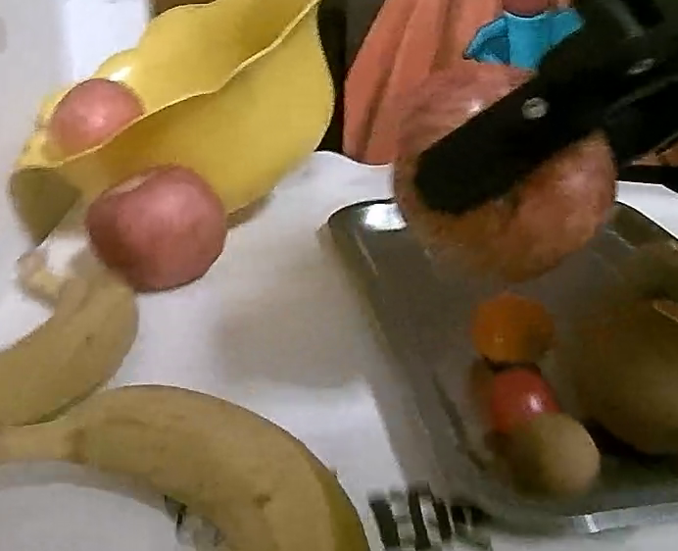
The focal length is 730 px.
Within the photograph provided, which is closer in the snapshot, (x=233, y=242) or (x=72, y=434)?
(x=72, y=434)

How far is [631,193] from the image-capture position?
56.2cm

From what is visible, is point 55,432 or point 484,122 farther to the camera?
point 55,432

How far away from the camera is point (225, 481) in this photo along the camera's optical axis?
0.161 meters

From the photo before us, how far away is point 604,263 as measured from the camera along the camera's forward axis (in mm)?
401

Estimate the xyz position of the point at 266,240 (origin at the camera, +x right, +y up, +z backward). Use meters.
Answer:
(-0.042, 0.021, -0.428)

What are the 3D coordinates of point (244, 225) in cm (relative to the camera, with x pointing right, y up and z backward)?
(-5.8, 3.2, -45.1)

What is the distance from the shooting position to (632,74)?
0.448 ft

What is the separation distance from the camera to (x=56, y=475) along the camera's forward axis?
22.3 cm

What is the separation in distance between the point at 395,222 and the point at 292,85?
0.105m

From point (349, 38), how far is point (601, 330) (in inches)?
25.76

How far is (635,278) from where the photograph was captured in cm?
29.1

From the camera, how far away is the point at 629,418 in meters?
0.224

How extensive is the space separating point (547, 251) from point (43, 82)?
417 mm

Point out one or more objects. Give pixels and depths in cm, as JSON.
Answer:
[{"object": "large brown fruit", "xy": [658, 385], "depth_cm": 22.1}, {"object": "red fruit", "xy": [520, 396], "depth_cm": 23.8}, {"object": "banana", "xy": [287, 534], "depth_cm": 14.2}]

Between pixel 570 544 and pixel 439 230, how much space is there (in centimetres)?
9.9

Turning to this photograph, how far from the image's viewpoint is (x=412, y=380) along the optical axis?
10.38 inches

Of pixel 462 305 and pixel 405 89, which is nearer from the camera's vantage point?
pixel 462 305
